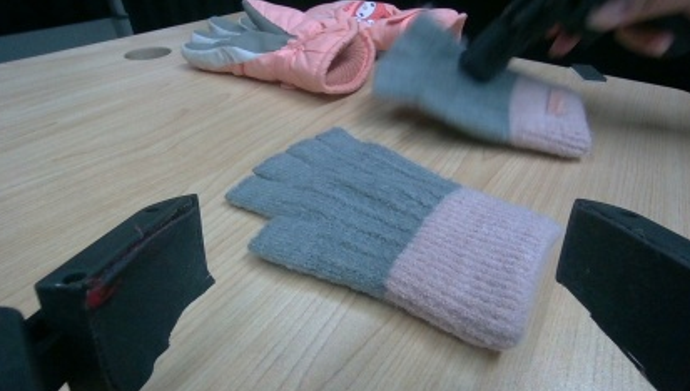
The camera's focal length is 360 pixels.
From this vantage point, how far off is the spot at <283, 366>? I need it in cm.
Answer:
Approximately 13.0 cm.
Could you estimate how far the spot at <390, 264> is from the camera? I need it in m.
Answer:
About 0.151 m.
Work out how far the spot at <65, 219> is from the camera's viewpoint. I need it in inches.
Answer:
7.5 in or so.
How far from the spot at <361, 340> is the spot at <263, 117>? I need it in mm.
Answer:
Best guess: 202 mm.
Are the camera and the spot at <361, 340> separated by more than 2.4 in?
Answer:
Yes.
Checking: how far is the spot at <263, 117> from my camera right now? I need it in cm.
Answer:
28.7 cm.
